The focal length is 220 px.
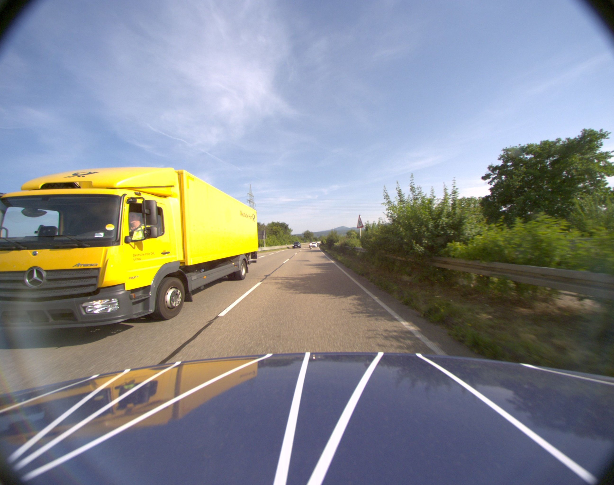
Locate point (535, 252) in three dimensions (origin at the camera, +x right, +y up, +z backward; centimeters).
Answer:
(381, -13, -361)

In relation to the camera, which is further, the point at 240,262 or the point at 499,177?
the point at 499,177

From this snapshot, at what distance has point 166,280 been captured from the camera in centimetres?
445

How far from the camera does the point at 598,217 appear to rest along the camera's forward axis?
13542 mm

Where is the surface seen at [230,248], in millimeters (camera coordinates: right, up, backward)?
(-2834, -132, -7861)

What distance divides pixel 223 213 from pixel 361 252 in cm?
984

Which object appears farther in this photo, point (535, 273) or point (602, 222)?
point (602, 222)

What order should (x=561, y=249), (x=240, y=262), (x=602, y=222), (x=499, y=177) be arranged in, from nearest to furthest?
1. (x=561, y=249)
2. (x=240, y=262)
3. (x=602, y=222)
4. (x=499, y=177)

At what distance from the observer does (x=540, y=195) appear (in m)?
26.6

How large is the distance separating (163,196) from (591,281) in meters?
7.51

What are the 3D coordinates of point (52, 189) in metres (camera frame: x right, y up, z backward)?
(-4.94, 1.07, -4.16)

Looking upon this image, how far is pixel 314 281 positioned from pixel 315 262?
7667 millimetres

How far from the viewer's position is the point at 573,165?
25422 mm

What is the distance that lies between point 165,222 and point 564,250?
7035 mm

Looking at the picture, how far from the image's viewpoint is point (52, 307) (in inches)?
144

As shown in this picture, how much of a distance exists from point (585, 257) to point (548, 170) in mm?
36667

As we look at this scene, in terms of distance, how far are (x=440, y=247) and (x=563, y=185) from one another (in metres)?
35.5

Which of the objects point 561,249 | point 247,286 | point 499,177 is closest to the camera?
point 561,249

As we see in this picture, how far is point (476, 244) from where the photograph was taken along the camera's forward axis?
4.92 meters

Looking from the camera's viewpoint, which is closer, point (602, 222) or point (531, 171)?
point (602, 222)

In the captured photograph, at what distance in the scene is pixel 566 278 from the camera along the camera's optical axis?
10.8ft

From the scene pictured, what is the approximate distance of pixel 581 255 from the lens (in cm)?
331

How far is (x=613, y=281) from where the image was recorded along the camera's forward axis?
8.27ft
